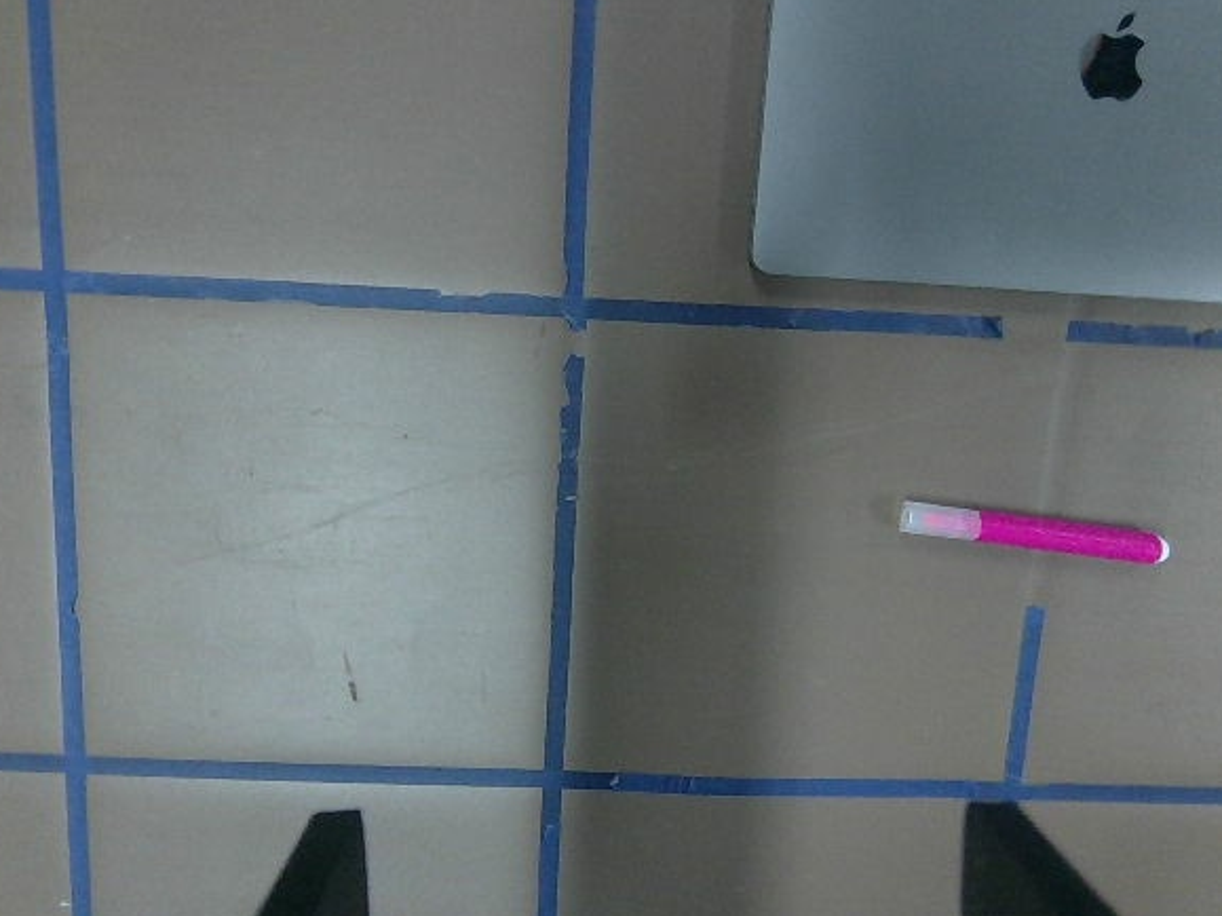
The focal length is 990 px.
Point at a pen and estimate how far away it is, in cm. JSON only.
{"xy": [925, 520], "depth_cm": 48.3}
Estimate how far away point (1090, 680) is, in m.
0.516
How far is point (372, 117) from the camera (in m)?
0.438
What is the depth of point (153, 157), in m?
0.438
